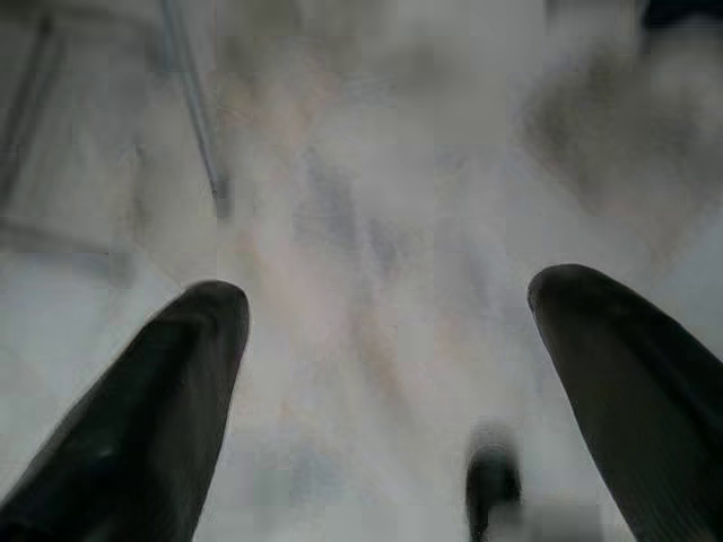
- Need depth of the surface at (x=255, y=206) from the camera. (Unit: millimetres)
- 801 mm
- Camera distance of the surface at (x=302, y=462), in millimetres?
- 657 mm
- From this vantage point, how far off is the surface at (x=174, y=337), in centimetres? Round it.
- 7 cm
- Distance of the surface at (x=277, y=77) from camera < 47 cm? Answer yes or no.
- no
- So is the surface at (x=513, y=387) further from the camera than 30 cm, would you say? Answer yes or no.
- yes
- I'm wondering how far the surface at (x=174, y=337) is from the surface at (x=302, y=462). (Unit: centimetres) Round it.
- 65 cm
